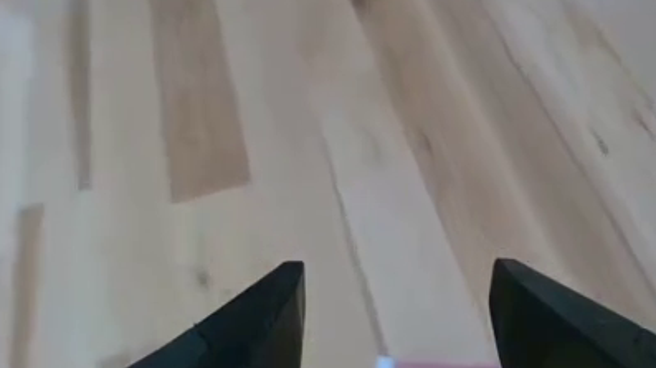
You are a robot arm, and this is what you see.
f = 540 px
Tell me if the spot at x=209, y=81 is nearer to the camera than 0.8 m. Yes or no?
Yes.

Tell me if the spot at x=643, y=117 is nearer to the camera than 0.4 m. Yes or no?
Yes.

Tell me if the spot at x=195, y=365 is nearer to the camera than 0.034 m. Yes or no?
No.

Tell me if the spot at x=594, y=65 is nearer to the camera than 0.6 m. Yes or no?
Yes.

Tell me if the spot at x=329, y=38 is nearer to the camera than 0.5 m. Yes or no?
Yes.

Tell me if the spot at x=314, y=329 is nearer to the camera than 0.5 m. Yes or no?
Yes.

